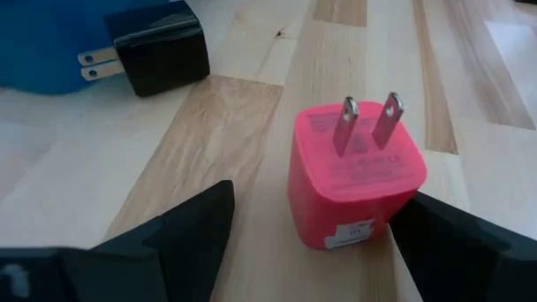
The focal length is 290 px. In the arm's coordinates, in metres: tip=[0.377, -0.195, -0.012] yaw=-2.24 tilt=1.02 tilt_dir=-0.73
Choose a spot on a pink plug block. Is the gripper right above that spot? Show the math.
Pink plug block: pixel (355, 175)
Going straight down, the gripper lands at: (311, 195)
Offset right in the picture ≈ 0.006 m
Offset up in the picture ≈ -0.013 m (measured in the arm's xy plane; from this camera angle, the point appears above the landing spot)
Picture right, in the arm's axes = (cos(yaw), sin(yaw)) = (cos(-2.24), sin(-2.24)) = (-0.620, -0.784)
Picture up, in the arm's axes = (-sin(yaw), cos(yaw)) = (0.784, -0.620)
Move = offset right × picture right + offset up × picture up = 0.006 × (-0.620, -0.784) + (-0.013) × (0.784, -0.620) = (-0.014, 0.003) m
New position = tip + move = (0.377, -0.195) + (-0.014, 0.003) = (0.363, -0.192) m
Length of the move = √((-0.014)² + 0.003²) = 0.014 m
Lined up (within 0.02 m)? 0.014 < 0.02, so yes
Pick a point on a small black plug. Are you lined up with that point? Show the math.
Small black plug: pixel (159, 49)
Going straight down, the gripper lands at: (311, 195)
Offset right in the picture ≈ -0.067 m
Offset up in the picture ≈ 0.058 m
Picture right, in the arm's axes = (cos(yaw), sin(yaw)) = (cos(-2.24), sin(-2.24)) = (-0.620, -0.784)
Picture up, in the arm's axes = (-sin(yaw), cos(yaw)) = (0.784, -0.620)
Move = offset right × picture right + offset up × picture up = -0.067 × (-0.620, -0.784) + 0.058 × (0.784, -0.620) = (0.087, 0.017) m
New position = tip + move = (0.377, -0.195) + (0.087, 0.017) = (0.464, -0.178) m
Length of the move = √(0.087² + 0.017²) = 0.089 m
Lined up (within 0.02 m)? 0.089 ≥ 0.02, so no
